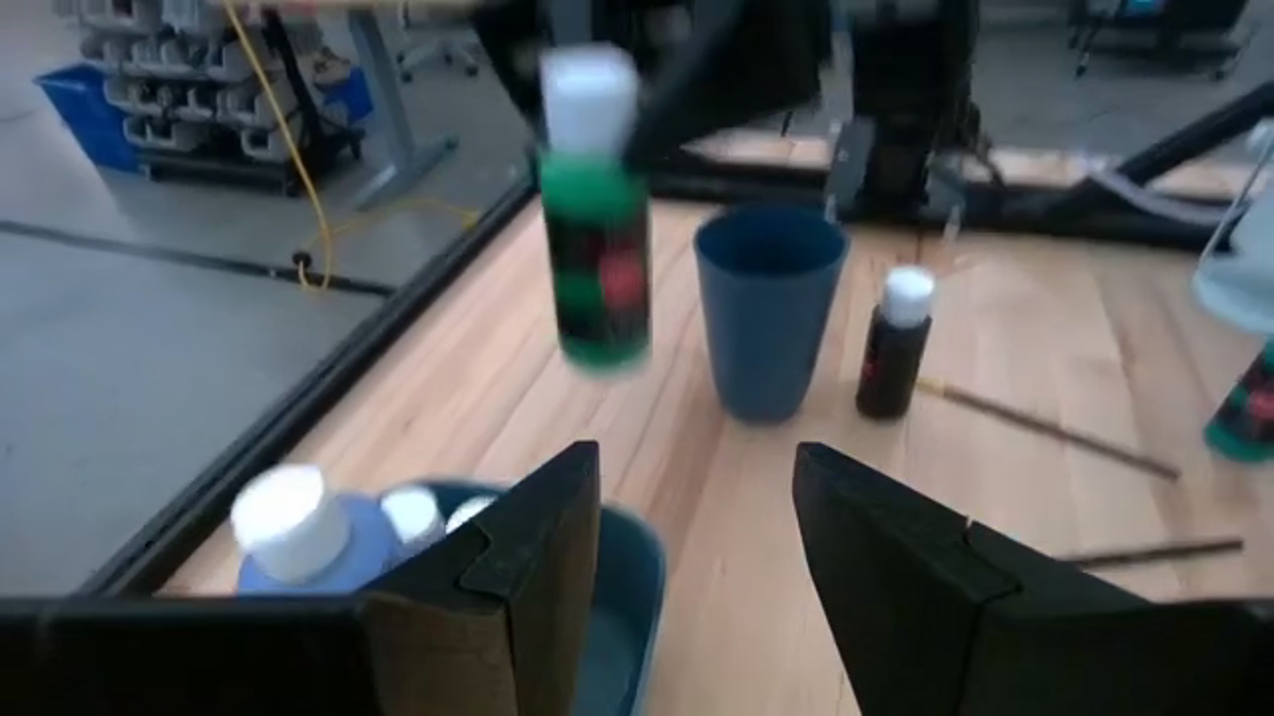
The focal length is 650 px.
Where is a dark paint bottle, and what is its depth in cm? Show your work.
Position in the image: (900, 317)
Endpoints: (869, 336), (923, 350)
Size in pixels = √((923 − 869)² + (350 − 336)²) = 56 px
Real size ≈ 3.2 cm
Distance from the camera = focal length × real size ÷ size in pixels = 650 × 3.2 ÷ 56 = 37.1 cm
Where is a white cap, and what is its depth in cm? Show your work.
Position in the image: (289, 524)
Endpoints: (261, 477), (317, 573)
Size in pixels = √((317 − 261)² + (573 − 477)²) = 111 px
Real size ≈ 3.4 cm
Distance from the camera = focal length × real size ÷ size in pixels = 650 × 3.4 ÷ 111 = 19.9 cm
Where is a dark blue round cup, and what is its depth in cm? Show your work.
Position in the image: (771, 249)
Endpoints: (771, 207), (771, 422)
Size in pixels = 422 − 207 = 215 px
Real size ≈ 13.5 cm
Distance from the camera = focal length × real size ÷ size in pixels = 650 × 13.5 ÷ 215 = 40.8 cm
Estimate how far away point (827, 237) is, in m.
0.38
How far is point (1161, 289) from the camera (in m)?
0.50
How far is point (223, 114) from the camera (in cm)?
253.8
